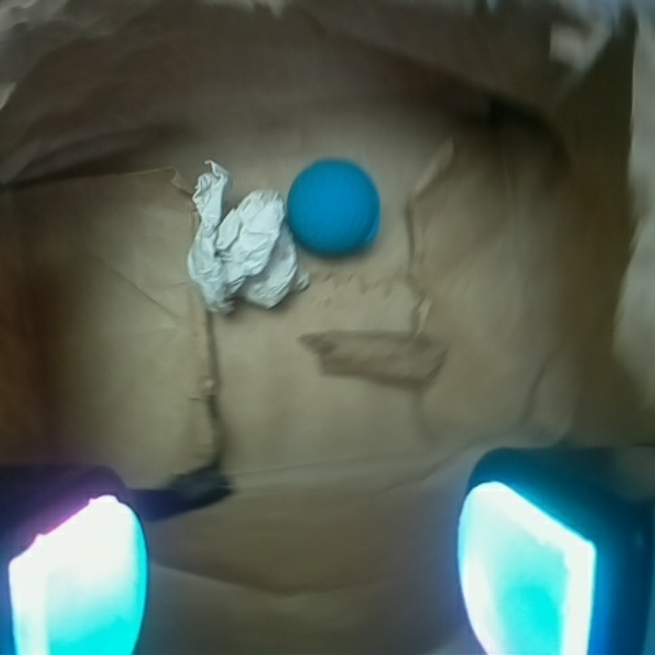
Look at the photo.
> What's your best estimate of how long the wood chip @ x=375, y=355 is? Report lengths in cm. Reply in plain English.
The maximum extent of the wood chip @ x=375, y=355 is roughly 5.6 centimetres.
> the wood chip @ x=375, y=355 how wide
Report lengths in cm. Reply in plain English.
Measured across, the wood chip @ x=375, y=355 comes to 2.2 centimetres.
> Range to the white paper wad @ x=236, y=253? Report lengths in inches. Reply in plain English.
The white paper wad @ x=236, y=253 sits 6.8 inches from the camera.
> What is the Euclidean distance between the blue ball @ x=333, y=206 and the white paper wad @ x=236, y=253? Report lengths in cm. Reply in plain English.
The 3D distance between the blue ball @ x=333, y=206 and the white paper wad @ x=236, y=253 comes to 4.4 centimetres.
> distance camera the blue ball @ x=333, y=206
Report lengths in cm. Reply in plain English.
The blue ball @ x=333, y=206 appears at a camera distance of 18.1 centimetres.
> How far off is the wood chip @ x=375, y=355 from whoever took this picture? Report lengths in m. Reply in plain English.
Along the camera's viewing axis, the wood chip @ x=375, y=355 is 0.205 metres out.
